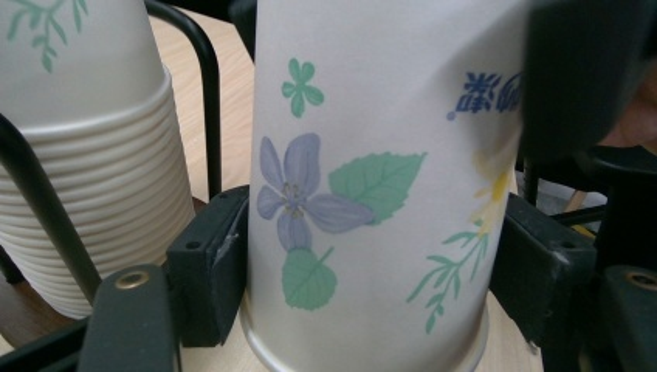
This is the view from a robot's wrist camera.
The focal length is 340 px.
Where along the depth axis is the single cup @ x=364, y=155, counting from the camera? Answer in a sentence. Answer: Relative to the camera, the single cup @ x=364, y=155 sits at a depth of 49mm.
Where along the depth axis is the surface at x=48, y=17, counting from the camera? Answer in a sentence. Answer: Relative to the camera, the surface at x=48, y=17 sits at a depth of 80mm.
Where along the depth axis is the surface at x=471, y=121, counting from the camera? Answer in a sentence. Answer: Relative to the camera, the surface at x=471, y=121 sits at a depth of 48mm.
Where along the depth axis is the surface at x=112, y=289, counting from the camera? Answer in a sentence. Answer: Relative to the camera, the surface at x=112, y=289 sits at a depth of 59mm.
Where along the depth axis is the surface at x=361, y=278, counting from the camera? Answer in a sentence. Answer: Relative to the camera, the surface at x=361, y=278 sits at a depth of 55mm.
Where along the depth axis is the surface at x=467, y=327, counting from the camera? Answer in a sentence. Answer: Relative to the camera, the surface at x=467, y=327 sits at a depth of 64mm.
